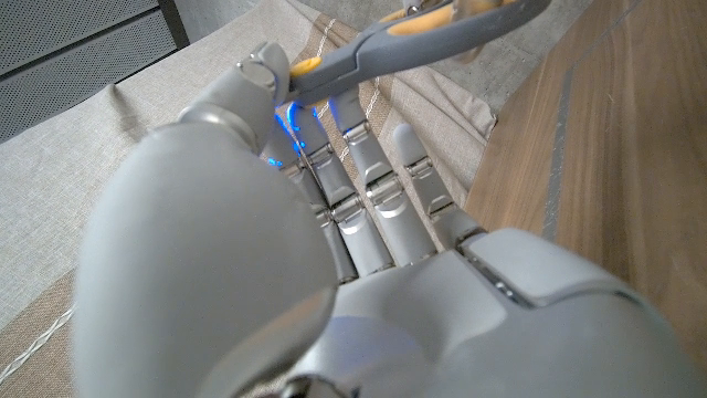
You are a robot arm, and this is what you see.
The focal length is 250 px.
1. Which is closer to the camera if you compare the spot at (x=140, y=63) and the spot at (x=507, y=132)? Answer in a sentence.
The spot at (x=507, y=132) sits closer.
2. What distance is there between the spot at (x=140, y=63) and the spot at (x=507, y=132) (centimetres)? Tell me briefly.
About 164.0 cm.
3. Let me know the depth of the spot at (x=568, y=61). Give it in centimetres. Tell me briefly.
48.2 cm or so.
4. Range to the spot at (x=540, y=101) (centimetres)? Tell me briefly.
Approximately 50.1 cm.
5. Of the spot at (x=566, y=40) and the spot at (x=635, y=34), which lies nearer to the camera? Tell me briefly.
Should be the spot at (x=635, y=34).
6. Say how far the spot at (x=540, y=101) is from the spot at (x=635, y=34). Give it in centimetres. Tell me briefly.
17.7 cm or so.
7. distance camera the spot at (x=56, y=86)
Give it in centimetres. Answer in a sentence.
I'd estimate 102.3 cm.
